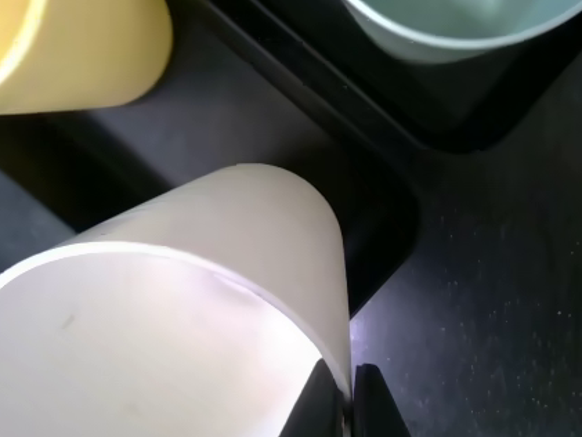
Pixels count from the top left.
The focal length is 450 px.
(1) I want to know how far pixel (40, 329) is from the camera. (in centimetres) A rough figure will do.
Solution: 11
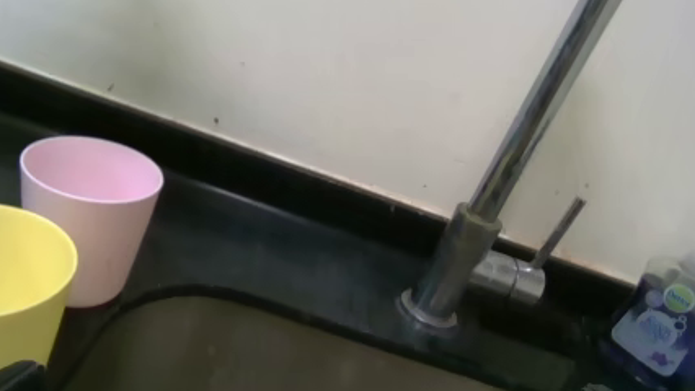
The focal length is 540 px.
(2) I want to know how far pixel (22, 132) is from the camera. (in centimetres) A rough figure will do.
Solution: 47
